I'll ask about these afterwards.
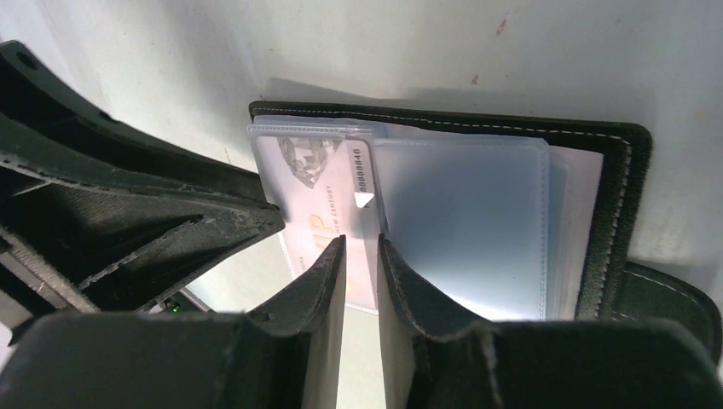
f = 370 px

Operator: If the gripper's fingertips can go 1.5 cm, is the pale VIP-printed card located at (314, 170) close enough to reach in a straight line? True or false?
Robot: false
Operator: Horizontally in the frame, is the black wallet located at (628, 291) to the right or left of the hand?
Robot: right
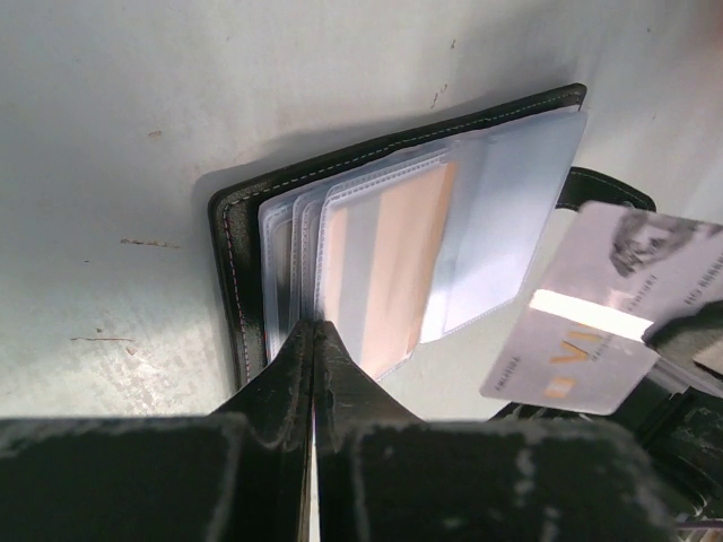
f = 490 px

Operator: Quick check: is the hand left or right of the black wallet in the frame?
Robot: left
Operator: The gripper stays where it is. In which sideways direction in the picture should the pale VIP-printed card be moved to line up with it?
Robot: left
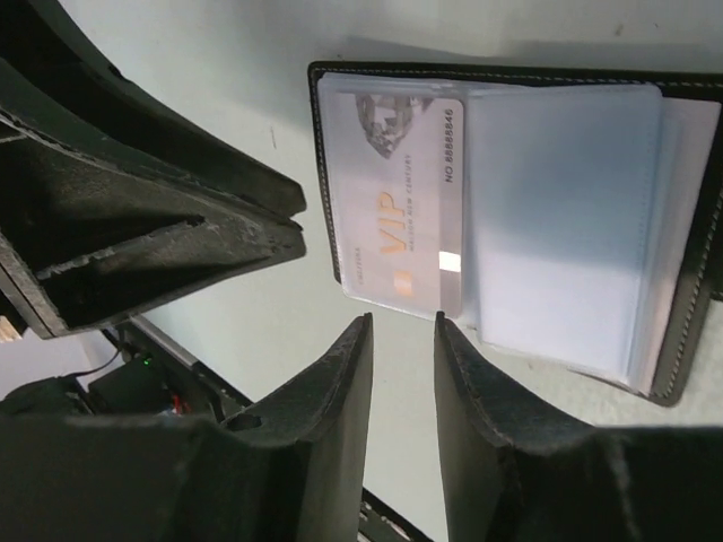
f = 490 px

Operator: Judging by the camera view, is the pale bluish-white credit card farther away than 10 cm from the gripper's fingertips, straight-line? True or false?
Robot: false
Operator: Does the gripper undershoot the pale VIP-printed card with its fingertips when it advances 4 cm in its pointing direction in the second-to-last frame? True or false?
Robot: false
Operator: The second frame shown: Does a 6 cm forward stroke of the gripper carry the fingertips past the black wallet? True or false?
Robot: false
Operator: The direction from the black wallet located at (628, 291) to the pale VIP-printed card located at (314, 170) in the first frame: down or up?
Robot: up
